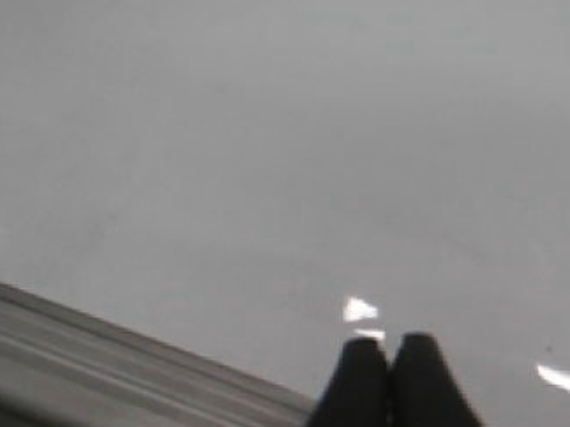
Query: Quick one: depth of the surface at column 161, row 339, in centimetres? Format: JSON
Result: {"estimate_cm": 17.1}
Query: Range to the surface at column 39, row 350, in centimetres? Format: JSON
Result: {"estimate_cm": 17.3}
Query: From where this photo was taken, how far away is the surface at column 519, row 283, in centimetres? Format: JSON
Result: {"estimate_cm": 16.0}
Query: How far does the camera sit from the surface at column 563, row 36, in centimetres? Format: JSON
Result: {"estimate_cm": 16.0}
